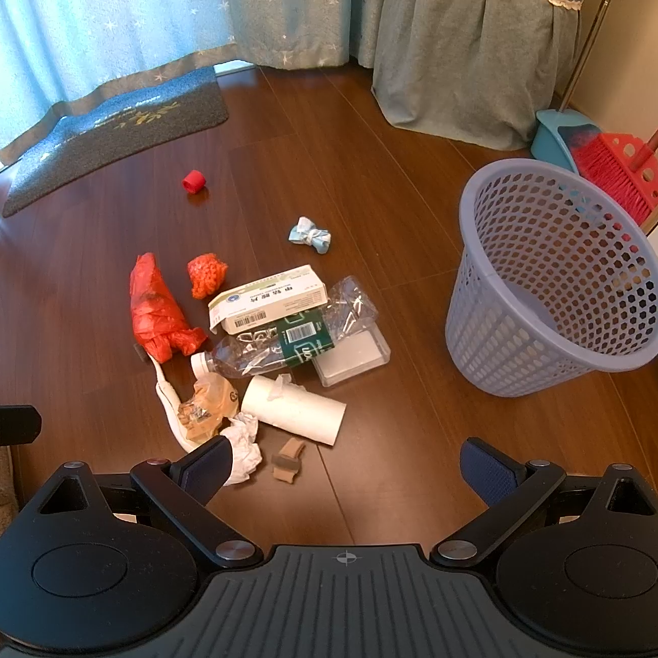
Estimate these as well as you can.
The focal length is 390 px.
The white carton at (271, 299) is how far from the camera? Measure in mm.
That's 432 millimeters.
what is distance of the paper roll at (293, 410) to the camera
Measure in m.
It's roughly 0.407 meters from the lens.
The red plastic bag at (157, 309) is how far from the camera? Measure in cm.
It's roughly 41.3 centimeters from the lens.
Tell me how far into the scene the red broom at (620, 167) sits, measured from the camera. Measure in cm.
Around 47.3 centimeters.
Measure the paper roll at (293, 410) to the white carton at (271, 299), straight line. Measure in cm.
Roughly 12.8 centimeters in a straight line.
